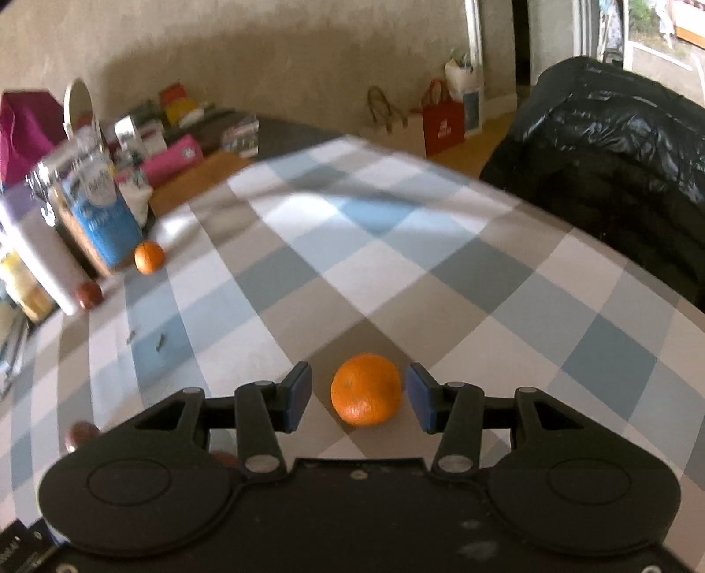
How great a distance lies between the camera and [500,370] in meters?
0.190

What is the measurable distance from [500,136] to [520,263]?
226.1 cm

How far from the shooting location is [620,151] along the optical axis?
442mm

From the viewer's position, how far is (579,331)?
0.194m

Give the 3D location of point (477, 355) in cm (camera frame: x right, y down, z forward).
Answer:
(7.5, 4.3, 20.0)

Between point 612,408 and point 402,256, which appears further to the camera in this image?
point 402,256

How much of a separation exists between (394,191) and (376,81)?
5.346 feet

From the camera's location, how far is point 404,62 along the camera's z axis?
62.92 inches

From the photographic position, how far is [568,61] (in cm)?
49.5

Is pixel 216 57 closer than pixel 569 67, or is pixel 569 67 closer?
pixel 569 67

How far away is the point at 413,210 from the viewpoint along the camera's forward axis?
311 mm

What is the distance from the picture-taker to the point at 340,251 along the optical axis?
0.957ft

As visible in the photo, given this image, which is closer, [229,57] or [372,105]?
[229,57]

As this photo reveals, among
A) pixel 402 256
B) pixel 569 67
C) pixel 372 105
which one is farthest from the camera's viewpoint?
pixel 372 105

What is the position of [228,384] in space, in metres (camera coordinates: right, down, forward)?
(-0.095, 0.068, 0.215)

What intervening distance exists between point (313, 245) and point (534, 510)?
0.938 feet

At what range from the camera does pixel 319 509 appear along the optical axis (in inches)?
1.78

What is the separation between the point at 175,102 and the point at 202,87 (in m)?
0.174

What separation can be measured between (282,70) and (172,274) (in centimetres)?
140.9

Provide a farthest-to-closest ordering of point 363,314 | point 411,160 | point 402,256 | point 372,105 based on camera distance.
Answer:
point 372,105, point 411,160, point 402,256, point 363,314

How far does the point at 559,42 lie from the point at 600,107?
135.48 inches

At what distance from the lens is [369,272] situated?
10.58 inches

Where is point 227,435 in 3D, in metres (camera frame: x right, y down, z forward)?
(-0.084, 0.092, 0.180)
